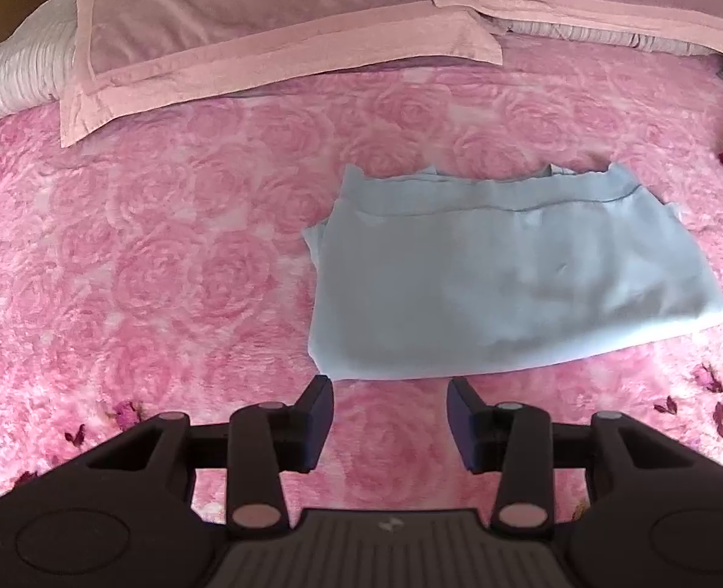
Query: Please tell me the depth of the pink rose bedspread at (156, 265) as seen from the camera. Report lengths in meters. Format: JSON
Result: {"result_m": 0.519}
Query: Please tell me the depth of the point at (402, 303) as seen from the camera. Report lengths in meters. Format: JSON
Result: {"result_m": 0.449}
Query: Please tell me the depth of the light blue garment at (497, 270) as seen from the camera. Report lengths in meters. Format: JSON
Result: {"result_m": 0.478}
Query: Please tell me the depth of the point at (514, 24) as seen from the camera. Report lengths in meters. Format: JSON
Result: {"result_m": 0.708}
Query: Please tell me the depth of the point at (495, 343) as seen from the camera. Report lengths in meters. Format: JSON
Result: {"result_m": 0.432}
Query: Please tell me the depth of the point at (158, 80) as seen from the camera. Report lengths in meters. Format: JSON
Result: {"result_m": 0.613}
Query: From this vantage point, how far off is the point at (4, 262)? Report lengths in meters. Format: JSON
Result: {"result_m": 0.523}
